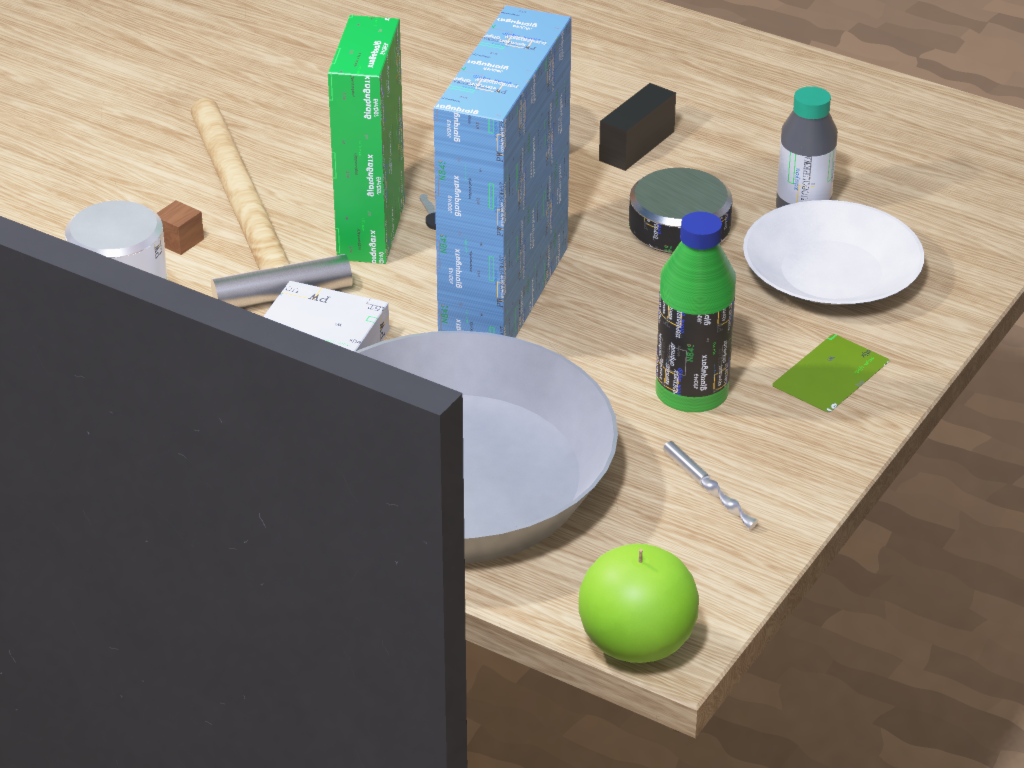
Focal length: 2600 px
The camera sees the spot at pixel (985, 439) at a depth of 299 centimetres.
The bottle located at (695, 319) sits 193 centimetres from the camera.
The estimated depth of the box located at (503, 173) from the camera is 193 centimetres.
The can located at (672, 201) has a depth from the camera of 214 centimetres.
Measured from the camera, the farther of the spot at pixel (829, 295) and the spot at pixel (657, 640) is the spot at pixel (829, 295).
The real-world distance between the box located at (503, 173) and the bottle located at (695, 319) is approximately 18 centimetres.
